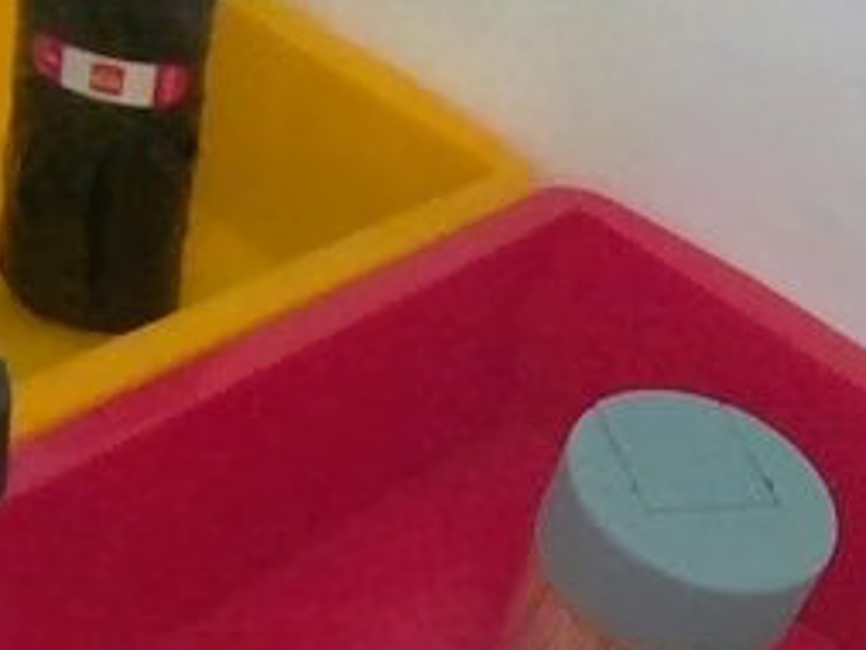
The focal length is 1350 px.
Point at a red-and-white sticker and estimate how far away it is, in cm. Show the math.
Position in the image: (111, 80)
Endpoints: (36, 59), (186, 94)
Size in pixels = sqrt((186 - 36)**2 + (94 - 59)**2) = 154 px
True size ~ 3.0 cm
Depth = focal length * true size / size in pixels = 1350 * 3.0 / 154 = 26.3 cm
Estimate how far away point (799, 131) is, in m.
0.29
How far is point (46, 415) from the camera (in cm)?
22.5
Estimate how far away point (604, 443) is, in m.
0.22
